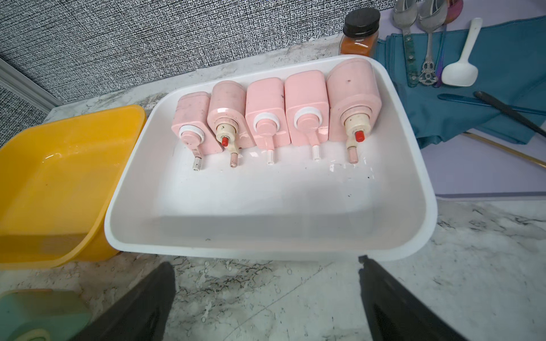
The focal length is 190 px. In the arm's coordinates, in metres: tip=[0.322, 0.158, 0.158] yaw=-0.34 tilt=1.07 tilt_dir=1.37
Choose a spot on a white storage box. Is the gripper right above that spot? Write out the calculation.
White storage box: at (300, 209)
Where the gripper would land: (299, 289)
Offset right in the picture ≈ 0.010 m
Offset up in the picture ≈ 0.086 m
Picture right, in the arm's axes = (cos(yaw), sin(yaw)) = (cos(-0.34), sin(-0.34)) = (0.943, -0.333)
Picture up, in the arm's axes = (-sin(yaw), cos(yaw)) = (0.333, 0.943)
Move = offset right · picture right + offset up · picture up = 0.010 · (0.943, -0.333) + 0.086 · (0.333, 0.943) = (0.038, 0.078) m
Target = tip + move = (0.322, 0.158) + (0.038, 0.078) = (0.360, 0.236) m
Distance to move = √(0.038² + 0.078²) = 0.087 m
Lined up (within 0.02 m)? 0.087 ≥ 0.02, so no
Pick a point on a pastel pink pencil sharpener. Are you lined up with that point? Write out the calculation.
Pastel pink pencil sharpener: at (190, 127)
Where the gripper would land: (299, 289)
Offset right in the picture ≈ -0.132 m
Offset up in the picture ≈ 0.187 m
Picture right, in the arm's axes = (cos(yaw), sin(yaw)) = (cos(-0.34), sin(-0.34)) = (0.943, -0.333)
Picture up, in the arm's axes = (-sin(yaw), cos(yaw)) = (0.333, 0.943)
Move = offset right · picture right + offset up · picture up = -0.132 · (0.943, -0.333) + 0.187 · (0.333, 0.943) = (-0.062, 0.220) m
Target = tip + move = (0.322, 0.158) + (-0.062, 0.220) = (0.260, 0.378) m
Distance to move = √((-0.062)² + 0.220²) = 0.229 m
Lined up (within 0.02 m)? 0.229 ≥ 0.02, so no
